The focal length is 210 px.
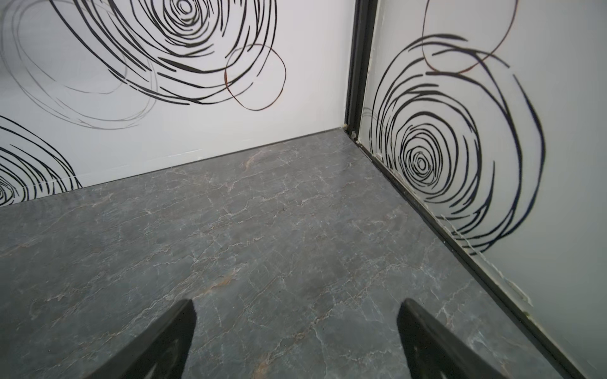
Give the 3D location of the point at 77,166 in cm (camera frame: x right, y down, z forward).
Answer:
(-44.9, -4.3, 43.2)

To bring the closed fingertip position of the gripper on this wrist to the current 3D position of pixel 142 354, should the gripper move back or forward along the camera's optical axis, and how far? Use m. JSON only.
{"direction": "back", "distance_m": 0.032}

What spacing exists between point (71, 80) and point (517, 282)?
706mm

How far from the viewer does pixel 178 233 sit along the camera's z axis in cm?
32.4

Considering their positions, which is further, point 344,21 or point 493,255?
point 344,21

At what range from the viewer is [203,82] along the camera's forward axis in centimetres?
40.9

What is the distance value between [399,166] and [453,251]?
0.626ft

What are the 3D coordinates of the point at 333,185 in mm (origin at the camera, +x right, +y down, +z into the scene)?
(63, -5, 373)

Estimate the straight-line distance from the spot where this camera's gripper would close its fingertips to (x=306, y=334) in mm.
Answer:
155

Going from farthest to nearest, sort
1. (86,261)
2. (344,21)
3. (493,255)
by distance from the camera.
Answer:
(344,21) > (86,261) > (493,255)

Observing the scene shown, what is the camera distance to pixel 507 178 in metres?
0.24

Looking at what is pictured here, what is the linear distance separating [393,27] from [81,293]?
23.07 inches

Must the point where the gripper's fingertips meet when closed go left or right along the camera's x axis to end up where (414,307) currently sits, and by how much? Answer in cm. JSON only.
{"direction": "right", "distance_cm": 4.7}

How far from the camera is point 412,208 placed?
324mm

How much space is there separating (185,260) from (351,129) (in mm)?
435

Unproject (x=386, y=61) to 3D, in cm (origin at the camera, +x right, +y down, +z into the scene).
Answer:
(16.6, -22.2, 39.5)

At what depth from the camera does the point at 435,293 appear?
238 mm

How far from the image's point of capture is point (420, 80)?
0.33 m

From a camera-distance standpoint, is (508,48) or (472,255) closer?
(508,48)

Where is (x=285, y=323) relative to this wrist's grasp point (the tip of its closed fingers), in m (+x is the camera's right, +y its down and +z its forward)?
(-0.013, 0.085, 0.133)

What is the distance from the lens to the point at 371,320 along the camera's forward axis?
0.23m

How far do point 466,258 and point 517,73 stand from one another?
0.738ft

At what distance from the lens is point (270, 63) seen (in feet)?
1.37

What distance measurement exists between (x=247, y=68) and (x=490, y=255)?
484mm

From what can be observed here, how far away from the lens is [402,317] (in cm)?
9.3

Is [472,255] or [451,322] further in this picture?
[472,255]

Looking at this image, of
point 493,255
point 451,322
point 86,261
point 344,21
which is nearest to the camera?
point 451,322
